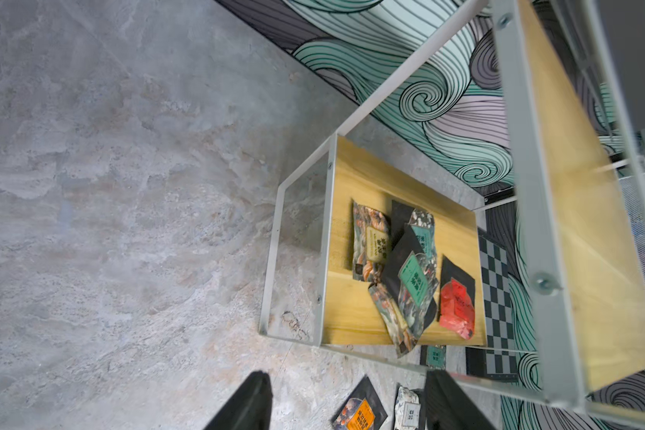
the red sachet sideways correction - 141 mm right
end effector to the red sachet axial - 198 mm
